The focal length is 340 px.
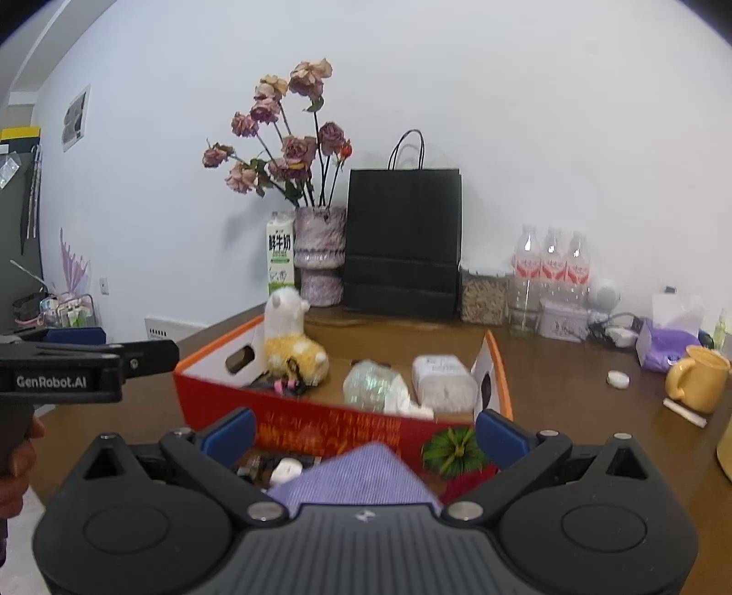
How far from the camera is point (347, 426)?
273mm

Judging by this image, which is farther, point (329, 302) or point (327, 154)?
point (329, 302)

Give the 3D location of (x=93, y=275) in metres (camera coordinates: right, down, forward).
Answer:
(-1.446, -0.292, 1.353)

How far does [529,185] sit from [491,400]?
593 mm

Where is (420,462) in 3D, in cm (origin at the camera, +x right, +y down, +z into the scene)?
(4.5, 11.1, 27.0)

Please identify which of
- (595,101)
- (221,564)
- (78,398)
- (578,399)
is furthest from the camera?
(595,101)

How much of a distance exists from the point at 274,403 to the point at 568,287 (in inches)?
26.33

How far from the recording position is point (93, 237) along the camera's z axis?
127.1cm

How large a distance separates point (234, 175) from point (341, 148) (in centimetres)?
25.6

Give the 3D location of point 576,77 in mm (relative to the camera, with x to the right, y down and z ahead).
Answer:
(506, -611, 530)

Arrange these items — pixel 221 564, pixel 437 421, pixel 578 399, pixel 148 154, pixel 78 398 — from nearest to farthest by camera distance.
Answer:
1. pixel 221 564
2. pixel 78 398
3. pixel 437 421
4. pixel 578 399
5. pixel 148 154

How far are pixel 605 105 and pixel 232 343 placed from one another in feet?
3.081

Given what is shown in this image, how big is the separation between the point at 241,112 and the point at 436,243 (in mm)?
744

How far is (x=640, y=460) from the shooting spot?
0.205 ft

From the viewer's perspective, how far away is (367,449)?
25.8 centimetres

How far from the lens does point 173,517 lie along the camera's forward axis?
47 millimetres

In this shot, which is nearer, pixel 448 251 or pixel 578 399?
pixel 578 399

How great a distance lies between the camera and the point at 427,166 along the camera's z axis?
0.739 metres

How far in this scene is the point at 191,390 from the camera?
0.310 metres

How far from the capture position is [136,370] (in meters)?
0.149

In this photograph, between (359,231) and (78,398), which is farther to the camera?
(359,231)

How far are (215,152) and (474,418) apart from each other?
0.797 m

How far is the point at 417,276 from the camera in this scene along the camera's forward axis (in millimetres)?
717
